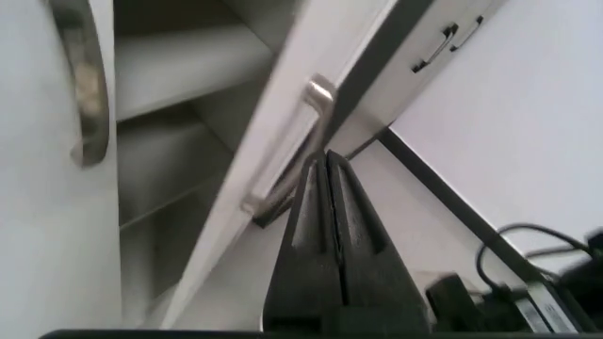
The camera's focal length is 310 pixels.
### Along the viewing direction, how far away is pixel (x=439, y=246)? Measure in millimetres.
1226

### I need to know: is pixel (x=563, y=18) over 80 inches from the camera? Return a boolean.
False

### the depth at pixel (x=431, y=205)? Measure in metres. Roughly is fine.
1.33

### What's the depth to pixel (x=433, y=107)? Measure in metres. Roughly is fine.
1.20

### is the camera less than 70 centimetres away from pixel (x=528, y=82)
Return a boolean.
False

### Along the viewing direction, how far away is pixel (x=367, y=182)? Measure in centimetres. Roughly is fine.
122

